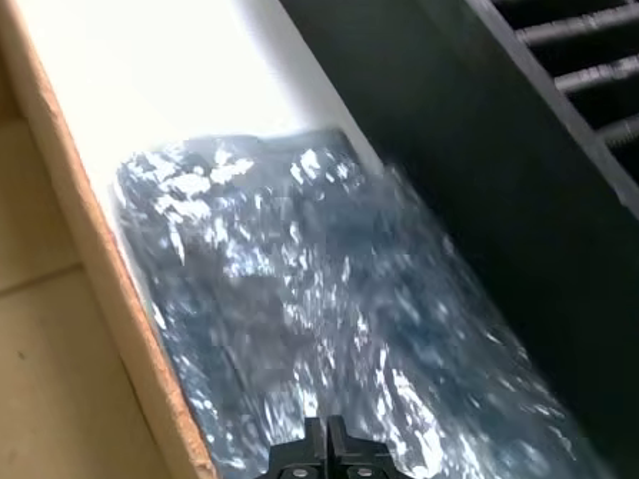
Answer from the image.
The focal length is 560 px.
[request] Is the point at 209,226 less than 80 centimetres from the camera?
A) Yes
B) No
[reply] A
[request] how far the point at 525,147 from the point at 232,270
A) 9.7 centimetres
B) 18.3 centimetres
C) 2.7 centimetres
D) 5.1 centimetres
[reply] B
[request] Is it the case that the point at 479,386 is closer to the camera than the point at 126,455?
A) No
B) Yes
[reply] A
